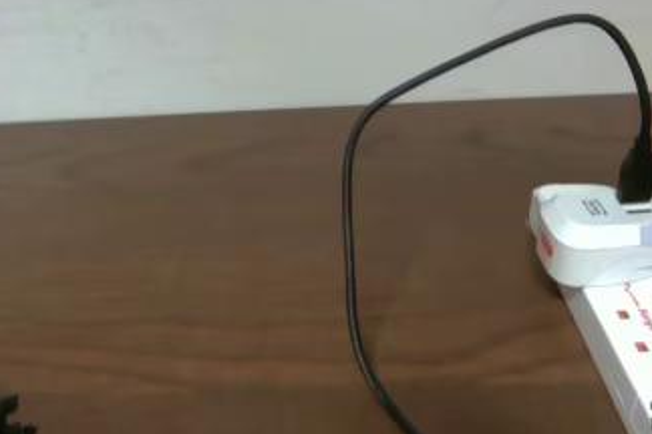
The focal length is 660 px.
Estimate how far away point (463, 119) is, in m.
0.580
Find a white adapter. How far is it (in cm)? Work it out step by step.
Pixel: (606, 240)
Edges: (608, 187), (608, 284)
Apparent span = 284 − 187 = 97 px
Actual span ≈ 5.2 cm
Depth = focal length × actual span / apparent span = 660 × 5.2 / 97 = 35.4 cm
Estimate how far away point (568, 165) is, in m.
0.499
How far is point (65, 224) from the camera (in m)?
0.473
